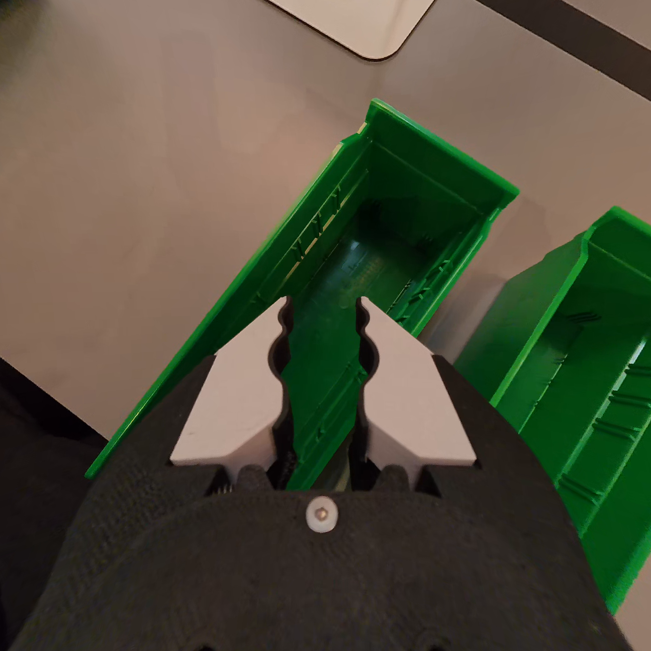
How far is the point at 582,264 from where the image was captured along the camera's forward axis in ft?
0.51

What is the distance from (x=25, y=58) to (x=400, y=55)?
0.40 meters

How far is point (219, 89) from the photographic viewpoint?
0.931 ft

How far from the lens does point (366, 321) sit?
0.12 metres

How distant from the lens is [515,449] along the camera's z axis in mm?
65

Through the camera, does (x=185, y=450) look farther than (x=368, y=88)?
No

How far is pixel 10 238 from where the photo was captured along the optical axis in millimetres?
274

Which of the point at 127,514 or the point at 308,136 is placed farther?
the point at 308,136

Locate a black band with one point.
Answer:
[570,42]

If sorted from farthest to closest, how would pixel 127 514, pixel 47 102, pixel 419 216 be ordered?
pixel 47 102, pixel 419 216, pixel 127 514

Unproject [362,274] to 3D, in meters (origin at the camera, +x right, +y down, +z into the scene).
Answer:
(0.035, -0.048, 0.258)

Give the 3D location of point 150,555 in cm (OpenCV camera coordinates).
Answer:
(-2.8, 3.7, 4.4)

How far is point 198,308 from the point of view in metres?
0.26

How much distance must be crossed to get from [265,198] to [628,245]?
0.28 m

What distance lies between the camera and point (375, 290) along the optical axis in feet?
0.84

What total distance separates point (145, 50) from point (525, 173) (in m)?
0.41

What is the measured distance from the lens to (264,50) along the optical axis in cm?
28.6

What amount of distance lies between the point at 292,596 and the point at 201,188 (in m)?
0.32
